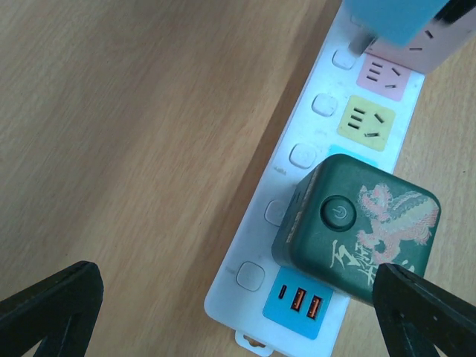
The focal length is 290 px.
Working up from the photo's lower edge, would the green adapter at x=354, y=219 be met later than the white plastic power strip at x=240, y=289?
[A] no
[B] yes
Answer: B
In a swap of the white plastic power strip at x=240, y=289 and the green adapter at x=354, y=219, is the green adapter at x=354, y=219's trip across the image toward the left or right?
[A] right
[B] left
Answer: B
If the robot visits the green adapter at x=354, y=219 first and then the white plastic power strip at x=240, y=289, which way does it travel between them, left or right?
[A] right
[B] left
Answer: B
